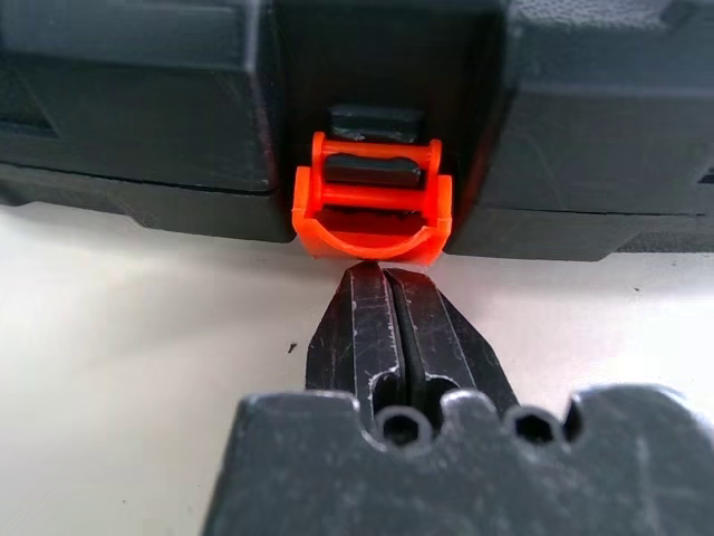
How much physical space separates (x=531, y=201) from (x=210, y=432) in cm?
8.0

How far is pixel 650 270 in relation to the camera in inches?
4.52

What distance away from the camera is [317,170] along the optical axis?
0.073 m

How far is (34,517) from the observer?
8.7cm

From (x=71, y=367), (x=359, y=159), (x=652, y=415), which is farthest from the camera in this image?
(x=71, y=367)

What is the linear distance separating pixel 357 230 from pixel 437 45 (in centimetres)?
3.3

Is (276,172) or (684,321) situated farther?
(684,321)

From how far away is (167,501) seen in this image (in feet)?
0.292

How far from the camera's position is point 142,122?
6.5 centimetres

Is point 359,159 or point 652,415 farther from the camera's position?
point 359,159

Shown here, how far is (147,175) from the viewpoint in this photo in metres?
0.077

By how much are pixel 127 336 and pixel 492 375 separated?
8.5 centimetres

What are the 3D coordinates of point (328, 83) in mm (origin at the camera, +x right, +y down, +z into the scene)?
(-4, -28, 69)

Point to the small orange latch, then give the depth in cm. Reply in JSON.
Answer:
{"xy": [372, 207], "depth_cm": 7.7}

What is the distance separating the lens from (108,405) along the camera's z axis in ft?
0.320

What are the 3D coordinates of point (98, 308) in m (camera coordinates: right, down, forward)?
(-0.063, 0.011, 0.107)

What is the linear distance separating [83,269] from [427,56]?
0.324 ft

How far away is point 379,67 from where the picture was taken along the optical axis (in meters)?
0.066
